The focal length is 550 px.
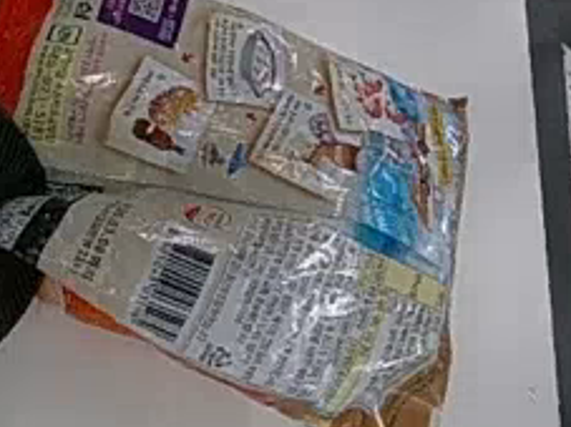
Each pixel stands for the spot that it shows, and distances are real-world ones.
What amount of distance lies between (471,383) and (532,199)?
6.86 inches

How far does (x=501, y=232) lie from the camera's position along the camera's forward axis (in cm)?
42.0

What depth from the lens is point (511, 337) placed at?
0.40 m

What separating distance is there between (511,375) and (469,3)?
295mm

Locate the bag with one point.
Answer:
(277, 224)

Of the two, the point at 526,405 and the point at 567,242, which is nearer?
the point at 526,405

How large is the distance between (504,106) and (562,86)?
7.609 feet

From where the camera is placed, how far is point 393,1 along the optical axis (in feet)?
1.32

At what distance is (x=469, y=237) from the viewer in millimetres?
392

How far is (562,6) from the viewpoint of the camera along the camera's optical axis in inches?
107.14

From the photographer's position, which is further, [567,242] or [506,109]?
[567,242]

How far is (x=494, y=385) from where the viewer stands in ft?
1.22

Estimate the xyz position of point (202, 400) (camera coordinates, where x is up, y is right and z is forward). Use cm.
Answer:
(-8.2, -3.6, 23.4)

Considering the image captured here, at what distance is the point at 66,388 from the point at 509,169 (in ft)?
1.22

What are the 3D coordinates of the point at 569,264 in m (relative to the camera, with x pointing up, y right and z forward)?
(-0.193, 1.044, 2.172)

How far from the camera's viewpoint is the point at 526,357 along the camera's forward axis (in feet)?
1.32

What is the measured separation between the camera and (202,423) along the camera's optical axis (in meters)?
0.23
